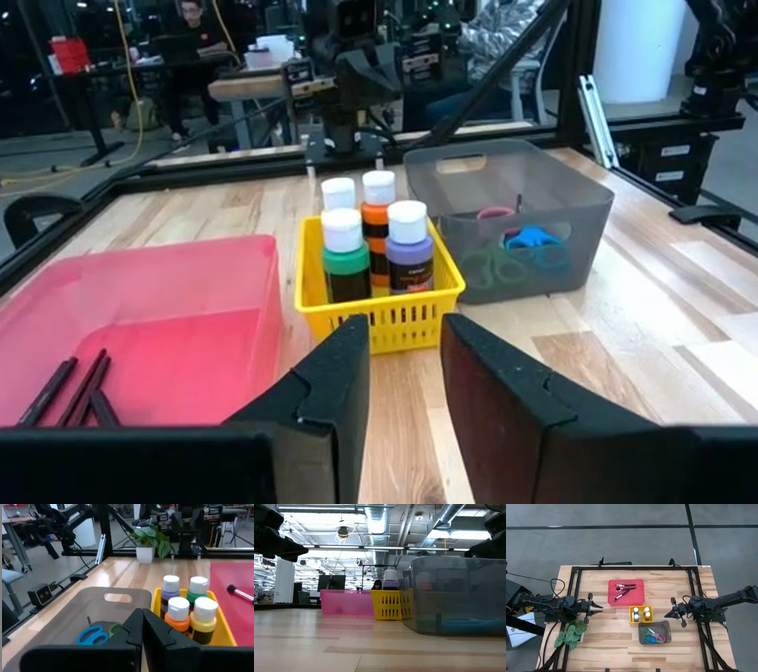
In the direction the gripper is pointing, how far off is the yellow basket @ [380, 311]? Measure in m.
Roughly 0.18 m ahead of the tips.
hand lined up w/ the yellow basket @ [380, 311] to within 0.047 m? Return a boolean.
False
